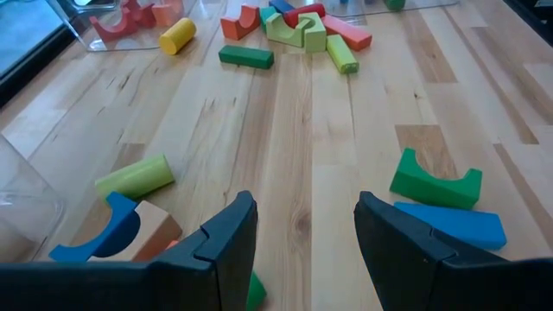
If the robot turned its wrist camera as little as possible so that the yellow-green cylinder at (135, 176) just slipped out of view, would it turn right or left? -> right
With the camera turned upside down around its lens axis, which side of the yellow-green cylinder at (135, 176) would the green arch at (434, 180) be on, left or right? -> left
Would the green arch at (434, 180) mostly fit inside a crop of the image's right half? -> yes
